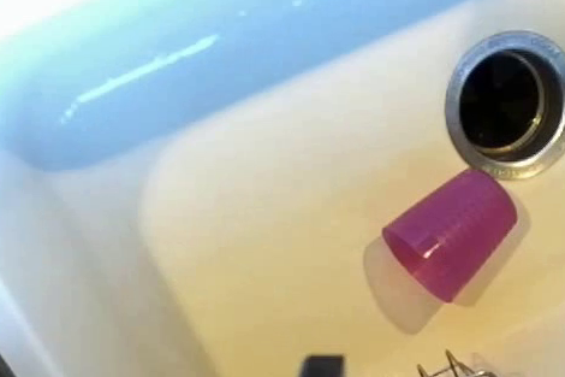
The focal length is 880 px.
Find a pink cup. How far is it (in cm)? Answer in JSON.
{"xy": [447, 233], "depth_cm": 63.5}
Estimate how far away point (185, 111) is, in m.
0.60
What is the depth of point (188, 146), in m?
0.61
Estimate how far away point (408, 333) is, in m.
0.70
